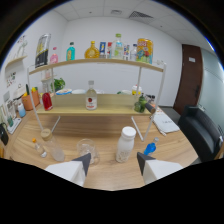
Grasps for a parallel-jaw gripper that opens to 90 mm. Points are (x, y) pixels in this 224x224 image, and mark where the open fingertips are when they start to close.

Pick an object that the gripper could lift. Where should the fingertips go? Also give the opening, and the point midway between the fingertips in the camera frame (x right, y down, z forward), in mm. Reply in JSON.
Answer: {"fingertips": [[41, 144], [56, 135]], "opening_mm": 64, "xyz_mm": [-197, 85, 211]}

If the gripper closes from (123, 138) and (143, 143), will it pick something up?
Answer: No

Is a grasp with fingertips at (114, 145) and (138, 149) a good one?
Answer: No

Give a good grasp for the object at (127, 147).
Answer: [[116, 136], [137, 141]]

